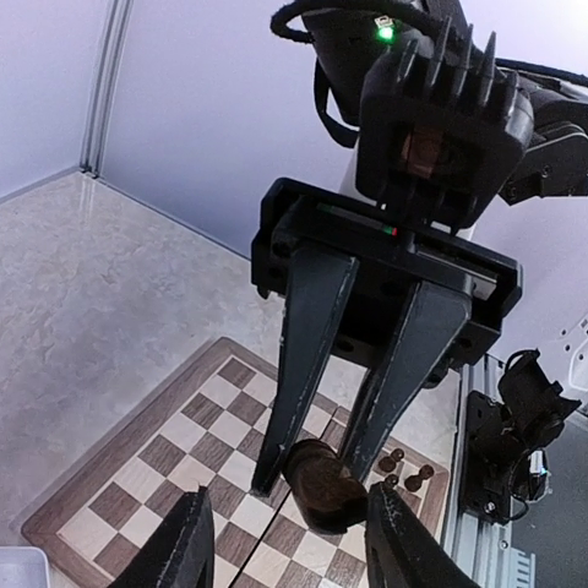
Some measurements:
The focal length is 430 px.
Compared with the fingertips, the chessboard at pixel (196, 435) sits off to the side by 75 millimetres left.
The dark brown chessman at pixel (413, 483) lies roughly 335 millimetres from the fingertips.
Only counting the approach direction, the chessboard at pixel (196, 435) is forward of the fingertip plane by 205 millimetres.
